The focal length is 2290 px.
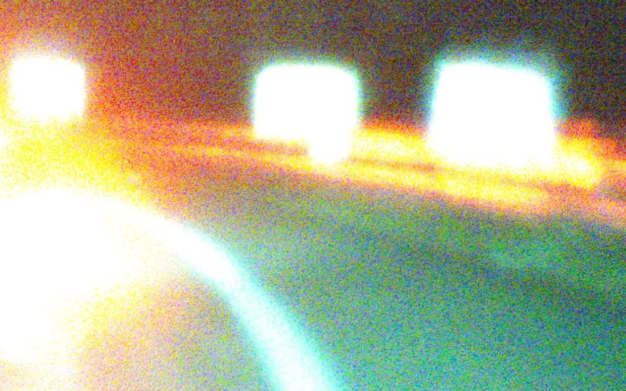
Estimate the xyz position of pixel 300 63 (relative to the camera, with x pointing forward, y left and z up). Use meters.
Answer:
(40.48, 0.21, 2.30)

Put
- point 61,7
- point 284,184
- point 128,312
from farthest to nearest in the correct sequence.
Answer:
point 61,7, point 284,184, point 128,312

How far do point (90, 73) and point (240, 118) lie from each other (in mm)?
15648

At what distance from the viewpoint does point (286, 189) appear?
40.6 metres

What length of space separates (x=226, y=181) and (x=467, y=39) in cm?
1026

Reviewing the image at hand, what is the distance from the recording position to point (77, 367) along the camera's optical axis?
41.8 ft

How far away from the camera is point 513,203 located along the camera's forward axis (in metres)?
31.3

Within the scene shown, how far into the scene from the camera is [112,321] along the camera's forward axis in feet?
41.7

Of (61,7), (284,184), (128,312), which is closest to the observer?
(128,312)

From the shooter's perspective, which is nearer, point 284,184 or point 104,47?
point 284,184

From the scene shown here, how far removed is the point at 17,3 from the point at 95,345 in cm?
4296

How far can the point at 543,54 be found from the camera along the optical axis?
31352mm

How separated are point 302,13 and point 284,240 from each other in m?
4.00

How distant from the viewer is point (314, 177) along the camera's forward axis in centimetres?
4062

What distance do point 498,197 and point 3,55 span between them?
25999 mm

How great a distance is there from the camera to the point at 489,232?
1041 inches

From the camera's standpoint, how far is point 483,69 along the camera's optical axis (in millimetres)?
31121

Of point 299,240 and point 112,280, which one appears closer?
point 112,280

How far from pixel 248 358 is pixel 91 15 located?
136ft

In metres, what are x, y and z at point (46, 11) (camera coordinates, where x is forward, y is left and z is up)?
(55.20, 6.43, 4.43)

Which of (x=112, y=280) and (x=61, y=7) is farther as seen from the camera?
(x=61, y=7)

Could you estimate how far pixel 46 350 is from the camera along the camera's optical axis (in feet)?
41.6

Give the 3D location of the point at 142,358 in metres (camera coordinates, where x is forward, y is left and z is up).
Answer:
(12.70, 0.95, -0.90)
